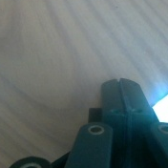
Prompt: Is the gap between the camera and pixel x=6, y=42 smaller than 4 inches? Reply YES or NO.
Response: NO

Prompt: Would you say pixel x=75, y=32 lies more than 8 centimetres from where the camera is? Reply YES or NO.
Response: YES

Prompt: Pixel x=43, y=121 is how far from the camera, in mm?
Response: 115 millimetres

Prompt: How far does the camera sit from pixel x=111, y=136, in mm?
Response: 67 millimetres

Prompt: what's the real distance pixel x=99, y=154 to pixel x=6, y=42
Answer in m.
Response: 0.091 metres

